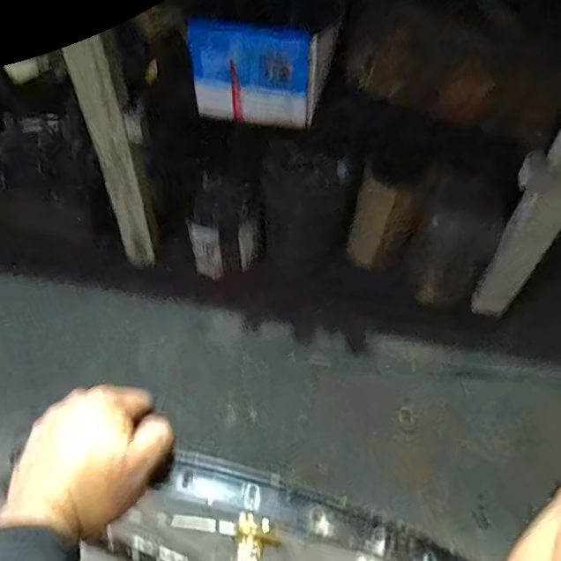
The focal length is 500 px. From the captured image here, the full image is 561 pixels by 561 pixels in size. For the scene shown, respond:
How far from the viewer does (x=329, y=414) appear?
3.258ft

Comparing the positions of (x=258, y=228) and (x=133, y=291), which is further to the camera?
(x=133, y=291)

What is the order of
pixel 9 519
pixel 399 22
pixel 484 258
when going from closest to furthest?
pixel 9 519
pixel 399 22
pixel 484 258

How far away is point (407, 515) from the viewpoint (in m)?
0.88

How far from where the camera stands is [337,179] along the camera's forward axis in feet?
3.09

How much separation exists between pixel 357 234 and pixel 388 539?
2.285ft

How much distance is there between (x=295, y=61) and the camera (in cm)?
70.3

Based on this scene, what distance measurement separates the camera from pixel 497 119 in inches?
29.92

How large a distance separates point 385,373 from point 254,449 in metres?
0.31

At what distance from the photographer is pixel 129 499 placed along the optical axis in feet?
1.13

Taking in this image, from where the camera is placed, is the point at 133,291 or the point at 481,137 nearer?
the point at 481,137

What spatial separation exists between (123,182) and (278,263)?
0.34 metres

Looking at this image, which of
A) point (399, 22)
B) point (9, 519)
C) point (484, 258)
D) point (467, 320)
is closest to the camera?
point (9, 519)

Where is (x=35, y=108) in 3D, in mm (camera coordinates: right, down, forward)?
(-502, -354, 1029)

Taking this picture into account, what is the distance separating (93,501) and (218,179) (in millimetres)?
698

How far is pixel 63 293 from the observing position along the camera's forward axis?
1.10 meters

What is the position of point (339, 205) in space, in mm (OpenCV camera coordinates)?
(114, -144, 971)

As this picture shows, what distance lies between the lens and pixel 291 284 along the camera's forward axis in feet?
3.45

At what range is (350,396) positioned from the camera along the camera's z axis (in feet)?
3.32

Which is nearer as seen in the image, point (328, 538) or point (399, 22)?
point (328, 538)

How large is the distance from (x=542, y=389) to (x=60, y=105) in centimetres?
114.2

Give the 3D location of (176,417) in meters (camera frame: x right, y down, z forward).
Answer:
(-0.201, 0.266, 0.973)

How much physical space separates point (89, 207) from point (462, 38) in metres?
0.78
